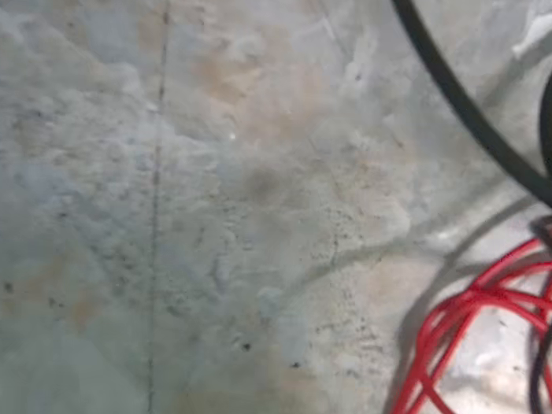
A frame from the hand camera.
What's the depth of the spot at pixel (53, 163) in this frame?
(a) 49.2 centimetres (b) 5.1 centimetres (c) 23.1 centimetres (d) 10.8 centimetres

(d)

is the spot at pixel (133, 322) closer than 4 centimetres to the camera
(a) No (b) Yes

(a)

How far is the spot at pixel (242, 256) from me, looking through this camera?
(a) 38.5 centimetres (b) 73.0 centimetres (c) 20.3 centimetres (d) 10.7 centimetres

(d)

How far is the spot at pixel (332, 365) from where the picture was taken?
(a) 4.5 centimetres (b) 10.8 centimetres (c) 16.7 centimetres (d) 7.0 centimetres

(b)

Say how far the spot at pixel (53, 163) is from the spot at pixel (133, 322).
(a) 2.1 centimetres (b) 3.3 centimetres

(b)

